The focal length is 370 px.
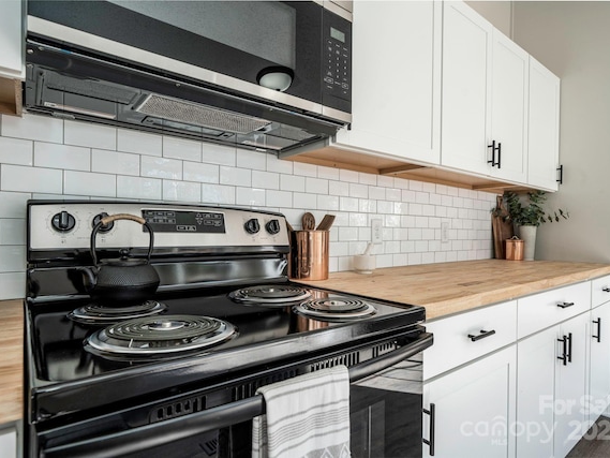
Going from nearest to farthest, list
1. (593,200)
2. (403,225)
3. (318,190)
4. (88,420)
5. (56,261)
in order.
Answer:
(88,420), (56,261), (318,190), (403,225), (593,200)

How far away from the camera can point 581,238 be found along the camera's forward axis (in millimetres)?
2459

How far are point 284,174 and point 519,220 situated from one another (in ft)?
6.52

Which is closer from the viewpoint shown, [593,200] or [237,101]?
[237,101]

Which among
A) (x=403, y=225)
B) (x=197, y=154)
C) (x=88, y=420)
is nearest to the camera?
(x=88, y=420)

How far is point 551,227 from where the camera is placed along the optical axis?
262 cm

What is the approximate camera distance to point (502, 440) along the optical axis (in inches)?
52.1

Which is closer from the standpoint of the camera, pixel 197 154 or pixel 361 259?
pixel 197 154

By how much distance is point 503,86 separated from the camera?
6.67 feet

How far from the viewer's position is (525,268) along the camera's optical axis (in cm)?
199

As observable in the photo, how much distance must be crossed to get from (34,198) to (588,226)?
2975 mm

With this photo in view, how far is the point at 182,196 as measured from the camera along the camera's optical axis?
4.17ft

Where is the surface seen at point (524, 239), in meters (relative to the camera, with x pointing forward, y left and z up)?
(2.58, -1.54, -0.07)

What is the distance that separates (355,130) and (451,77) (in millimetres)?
709

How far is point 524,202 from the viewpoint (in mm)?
2714

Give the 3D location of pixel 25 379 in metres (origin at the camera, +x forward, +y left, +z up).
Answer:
(0.53, 0.40, -0.21)

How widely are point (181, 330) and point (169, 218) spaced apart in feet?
1.79

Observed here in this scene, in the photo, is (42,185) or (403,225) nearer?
(42,185)

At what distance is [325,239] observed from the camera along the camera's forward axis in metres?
1.45

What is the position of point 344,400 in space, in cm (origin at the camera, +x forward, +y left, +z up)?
(71, -8, -33)

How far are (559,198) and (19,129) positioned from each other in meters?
2.99

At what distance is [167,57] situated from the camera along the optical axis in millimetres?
859

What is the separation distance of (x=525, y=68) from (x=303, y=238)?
1.86 m
